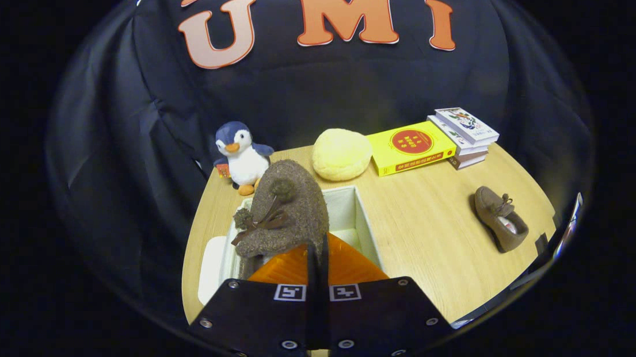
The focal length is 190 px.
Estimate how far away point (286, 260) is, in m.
0.10
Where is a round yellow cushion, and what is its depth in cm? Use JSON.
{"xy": [343, 149], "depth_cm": 46.0}
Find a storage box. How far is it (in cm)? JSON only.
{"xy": [348, 221], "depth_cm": 34.6}
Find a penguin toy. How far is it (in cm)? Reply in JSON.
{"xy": [246, 153], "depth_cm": 48.0}
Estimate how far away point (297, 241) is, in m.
0.12
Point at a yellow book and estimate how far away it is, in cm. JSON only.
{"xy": [409, 146], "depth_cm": 52.9}
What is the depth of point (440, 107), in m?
0.70
